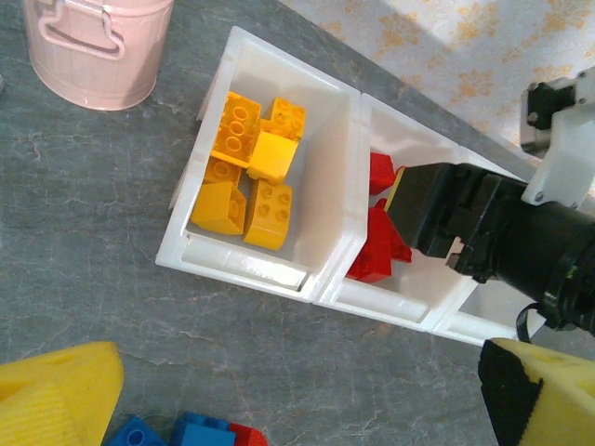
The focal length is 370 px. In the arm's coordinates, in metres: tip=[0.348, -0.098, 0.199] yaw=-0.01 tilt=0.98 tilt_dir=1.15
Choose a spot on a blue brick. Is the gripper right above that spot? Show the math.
Blue brick: pixel (135, 432)
Spot straight below the gripper: (158, 376)
Offset right in the image ~ -0.012 m
Offset up in the image ~ -0.031 m
Image right, in the arm's axes = (cos(yaw), sin(yaw)) = (cos(-0.01), sin(-0.01)) = (1.000, -0.010)
Image up, in the arm's axes = (-sin(yaw), cos(yaw)) = (0.010, 1.000)
Move = offset right * image right + offset up * image up = -0.012 * (1.000, -0.010) + (-0.031) * (0.010, 1.000) = (-0.012, -0.031) m
Target = tip + move = (0.348, -0.098) + (-0.012, -0.031) = (0.336, -0.129) m
Length of the move = sqrt((-0.012)**2 + (-0.031)**2) = 0.033 m
Lined up (within 0.02 m)? 0.033 >= 0.02, so no
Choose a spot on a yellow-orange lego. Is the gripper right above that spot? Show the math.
Yellow-orange lego: pixel (238, 125)
Spot straight below the gripper: (158, 376)
Offset right in the image ~ 0.029 m
Offset up in the image ~ 0.188 m
Image right, in the arm's axes = (cos(yaw), sin(yaw)) = (cos(-0.01), sin(-0.01)) = (1.000, -0.010)
Image up, in the arm's axes = (-sin(yaw), cos(yaw)) = (0.010, 1.000)
Move = offset right * image right + offset up * image up = 0.029 * (1.000, -0.010) + 0.188 * (0.010, 1.000) = (0.031, 0.188) m
Target = tip + move = (0.348, -0.098) + (0.031, 0.188) = (0.379, 0.090) m
Length of the move = sqrt(0.031**2 + 0.188**2) = 0.191 m
Lined up (within 0.02 m)? 0.191 >= 0.02, so no
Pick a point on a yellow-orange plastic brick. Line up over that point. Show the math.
Yellow-orange plastic brick: pixel (273, 152)
Spot straight below the gripper: (158, 376)
Offset right in the image ~ 0.055 m
Offset up in the image ~ 0.163 m
Image right, in the arm's axes = (cos(yaw), sin(yaw)) = (cos(-0.01), sin(-0.01)) = (1.000, -0.010)
Image up, in the arm's axes = (-sin(yaw), cos(yaw)) = (0.010, 1.000)
Move = offset right * image right + offset up * image up = 0.055 * (1.000, -0.010) + 0.163 * (0.010, 1.000) = (0.057, 0.162) m
Target = tip + move = (0.348, -0.098) + (0.057, 0.162) = (0.405, 0.064) m
Length of the move = sqrt(0.057**2 + 0.162**2) = 0.172 m
Lined up to begin with (within 0.02 m)? 0.172 >= 0.02, so no
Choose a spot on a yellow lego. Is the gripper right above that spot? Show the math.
Yellow lego: pixel (270, 208)
Spot straight below the gripper: (158, 376)
Offset right in the image ~ 0.065 m
Offset up in the image ~ 0.126 m
Image right, in the arm's axes = (cos(yaw), sin(yaw)) = (cos(-0.01), sin(-0.01)) = (1.000, -0.010)
Image up, in the arm's axes = (-sin(yaw), cos(yaw)) = (0.010, 1.000)
Move = offset right * image right + offset up * image up = 0.065 * (1.000, -0.010) + 0.126 * (0.010, 1.000) = (0.066, 0.125) m
Target = tip + move = (0.348, -0.098) + (0.066, 0.125) = (0.414, 0.027) m
Length of the move = sqrt(0.066**2 + 0.125**2) = 0.141 m
Lined up (within 0.02 m)? 0.141 >= 0.02, so no
